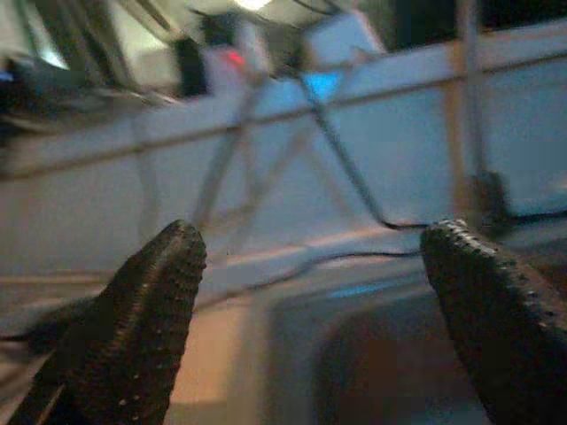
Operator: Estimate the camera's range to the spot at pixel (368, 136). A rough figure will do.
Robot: Roughly 413 mm
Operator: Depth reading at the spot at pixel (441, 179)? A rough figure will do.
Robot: Roughly 431 mm
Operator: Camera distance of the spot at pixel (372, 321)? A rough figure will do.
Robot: Roughly 360 mm
